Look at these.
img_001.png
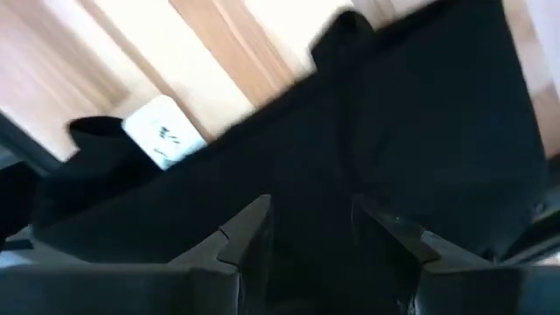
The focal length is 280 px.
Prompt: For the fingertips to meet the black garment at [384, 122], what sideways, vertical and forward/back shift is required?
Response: 59 mm to the right, then 10 mm up, then 95 mm forward.

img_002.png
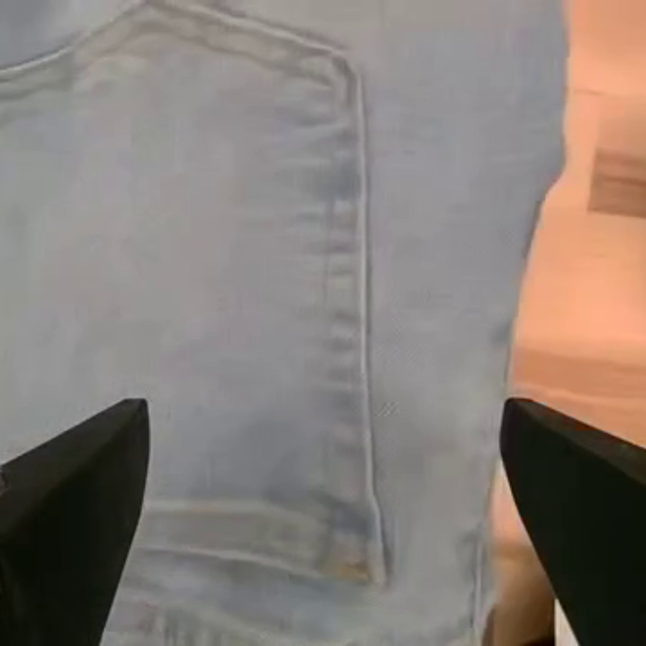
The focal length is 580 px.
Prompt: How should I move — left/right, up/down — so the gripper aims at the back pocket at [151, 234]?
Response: 52 mm to the left, then 13 mm up.

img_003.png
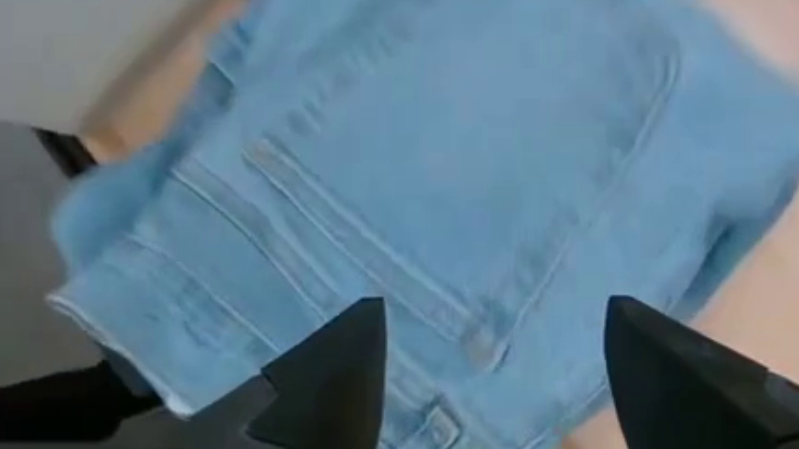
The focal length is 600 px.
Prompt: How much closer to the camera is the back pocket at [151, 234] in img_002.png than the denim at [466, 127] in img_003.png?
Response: 78 mm.

